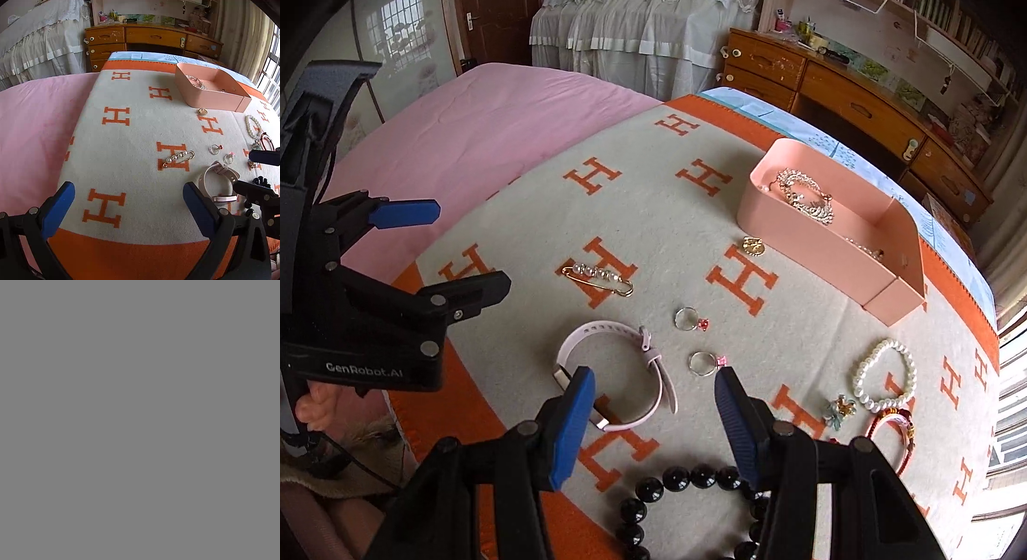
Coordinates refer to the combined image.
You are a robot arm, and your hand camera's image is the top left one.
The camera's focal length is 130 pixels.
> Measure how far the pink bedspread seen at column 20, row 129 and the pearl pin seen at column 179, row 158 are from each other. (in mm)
It comes to 541 millimeters.
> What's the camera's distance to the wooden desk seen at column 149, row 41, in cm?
The depth is 85.4 centimeters.
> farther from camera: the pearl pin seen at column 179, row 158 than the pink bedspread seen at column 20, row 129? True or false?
false
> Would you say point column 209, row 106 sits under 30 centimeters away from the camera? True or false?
true
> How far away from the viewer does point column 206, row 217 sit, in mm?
I'd estimate 67 millimeters.
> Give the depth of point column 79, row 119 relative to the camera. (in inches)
Somewhere near 8.5 inches.
